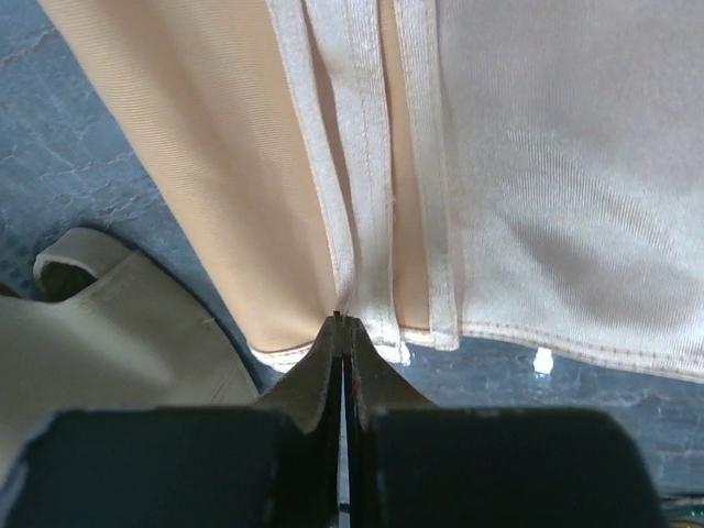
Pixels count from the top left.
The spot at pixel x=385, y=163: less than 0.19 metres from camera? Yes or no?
Yes.
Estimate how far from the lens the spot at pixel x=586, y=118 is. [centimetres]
Looks like 9.0 centimetres.
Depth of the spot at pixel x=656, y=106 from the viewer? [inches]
Estimated at 3.4 inches.
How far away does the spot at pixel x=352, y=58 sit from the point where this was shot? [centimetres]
Somewhere near 9.4 centimetres.
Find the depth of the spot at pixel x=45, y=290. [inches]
The camera is 7.1 inches from the spot at pixel x=45, y=290.
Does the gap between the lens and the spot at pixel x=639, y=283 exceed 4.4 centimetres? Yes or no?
Yes.
